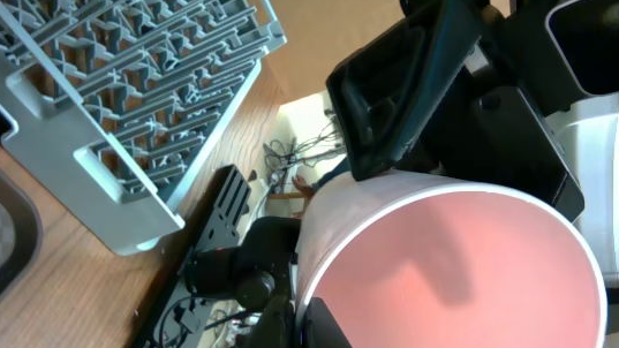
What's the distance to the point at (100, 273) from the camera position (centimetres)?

It's 36.6 cm away.

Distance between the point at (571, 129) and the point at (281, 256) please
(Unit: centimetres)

Best guess: 26.2 cm.

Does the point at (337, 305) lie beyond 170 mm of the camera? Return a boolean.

false

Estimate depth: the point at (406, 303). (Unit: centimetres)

Its depth is about 12.3 cm.

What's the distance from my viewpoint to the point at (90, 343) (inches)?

The camera is 13.3 in from the point at (90, 343).

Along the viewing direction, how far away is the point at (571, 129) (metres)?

Maybe 0.246 m.

